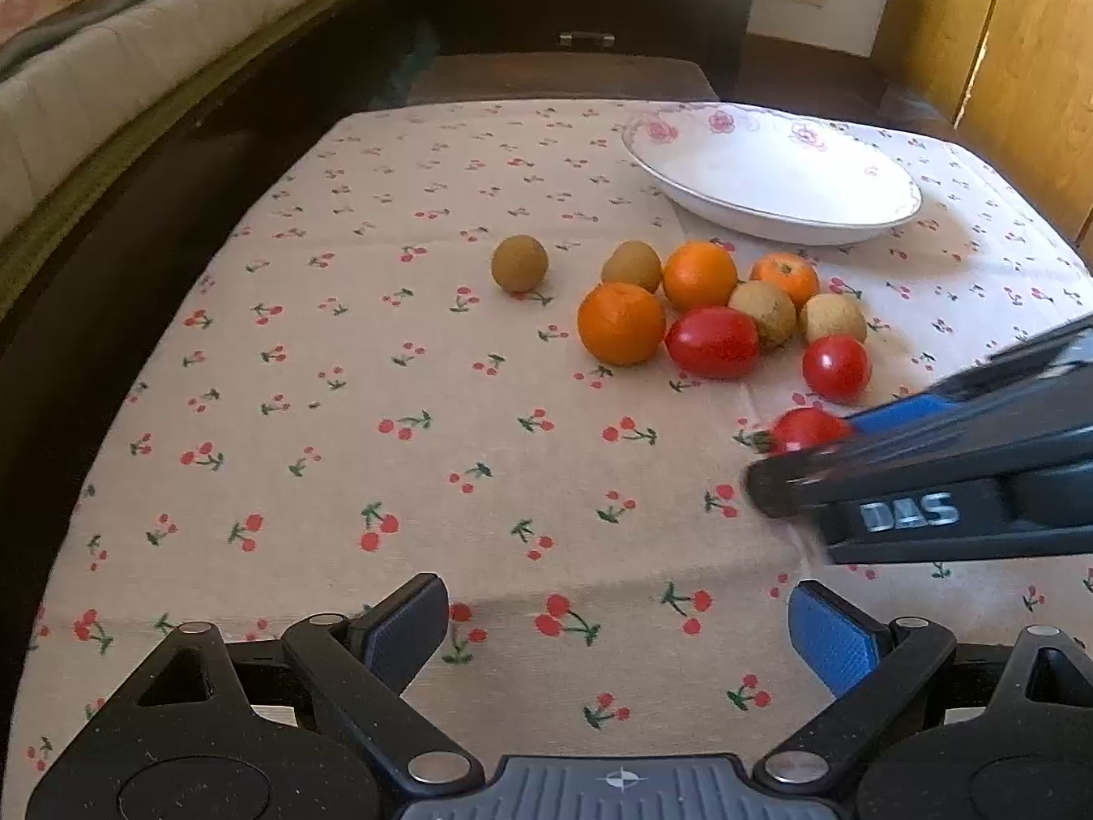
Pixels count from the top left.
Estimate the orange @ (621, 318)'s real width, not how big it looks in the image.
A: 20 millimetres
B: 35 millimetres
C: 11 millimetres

B

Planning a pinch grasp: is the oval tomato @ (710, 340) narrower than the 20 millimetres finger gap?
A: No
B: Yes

A

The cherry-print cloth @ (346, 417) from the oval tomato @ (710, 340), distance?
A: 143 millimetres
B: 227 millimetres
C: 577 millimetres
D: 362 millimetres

A

